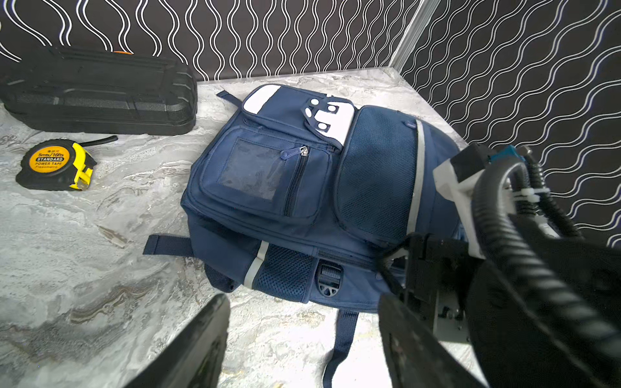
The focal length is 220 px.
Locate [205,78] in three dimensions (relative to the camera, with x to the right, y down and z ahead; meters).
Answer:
(-0.246, -0.247, 0.523)

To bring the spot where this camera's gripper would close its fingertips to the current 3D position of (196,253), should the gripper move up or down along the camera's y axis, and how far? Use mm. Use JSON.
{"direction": "down", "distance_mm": 24}

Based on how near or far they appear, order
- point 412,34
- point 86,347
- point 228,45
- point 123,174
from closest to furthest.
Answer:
1. point 86,347
2. point 123,174
3. point 228,45
4. point 412,34

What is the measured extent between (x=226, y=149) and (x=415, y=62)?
0.743 metres

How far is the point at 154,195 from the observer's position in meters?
0.342

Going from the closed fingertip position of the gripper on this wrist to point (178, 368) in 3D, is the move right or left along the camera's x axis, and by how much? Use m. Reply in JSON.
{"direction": "left", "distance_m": 0.037}

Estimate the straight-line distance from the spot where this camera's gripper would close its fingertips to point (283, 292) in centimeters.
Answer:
15.6

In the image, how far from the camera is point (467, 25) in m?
0.595

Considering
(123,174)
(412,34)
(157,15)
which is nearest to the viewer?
(123,174)

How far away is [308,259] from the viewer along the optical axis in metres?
0.256

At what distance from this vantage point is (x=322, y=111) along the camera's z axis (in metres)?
0.371

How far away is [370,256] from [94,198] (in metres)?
0.399

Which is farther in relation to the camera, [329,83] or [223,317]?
[329,83]

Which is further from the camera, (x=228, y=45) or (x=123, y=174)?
(x=228, y=45)

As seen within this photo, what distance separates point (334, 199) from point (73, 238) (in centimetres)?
35.0

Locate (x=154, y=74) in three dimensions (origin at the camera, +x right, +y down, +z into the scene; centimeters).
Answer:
(-27.3, -18.9, 38.8)

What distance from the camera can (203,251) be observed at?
0.845 feet

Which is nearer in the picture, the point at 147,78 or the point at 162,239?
the point at 162,239

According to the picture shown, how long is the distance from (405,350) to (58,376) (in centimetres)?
35.1

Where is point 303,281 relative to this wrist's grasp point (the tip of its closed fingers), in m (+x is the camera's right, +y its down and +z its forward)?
(-0.004, 0.049, 0.149)

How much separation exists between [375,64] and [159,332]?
85.0 cm

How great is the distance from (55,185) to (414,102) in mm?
842

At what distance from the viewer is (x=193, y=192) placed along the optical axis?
10.38 inches

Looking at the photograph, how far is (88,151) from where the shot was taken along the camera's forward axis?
35.4 centimetres

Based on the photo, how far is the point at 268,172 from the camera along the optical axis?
302 mm

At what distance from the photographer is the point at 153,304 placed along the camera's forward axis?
271 mm

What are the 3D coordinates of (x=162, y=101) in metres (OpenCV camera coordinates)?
(-0.241, -0.134, 0.361)
